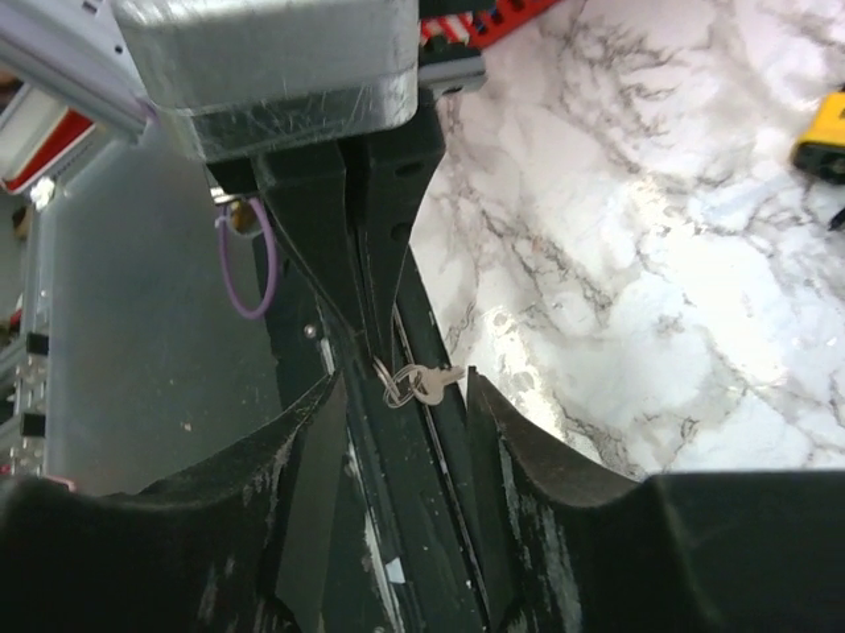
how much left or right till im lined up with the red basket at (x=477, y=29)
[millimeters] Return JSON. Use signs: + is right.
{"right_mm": 50}
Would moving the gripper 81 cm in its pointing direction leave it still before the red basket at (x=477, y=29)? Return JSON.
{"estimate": false}
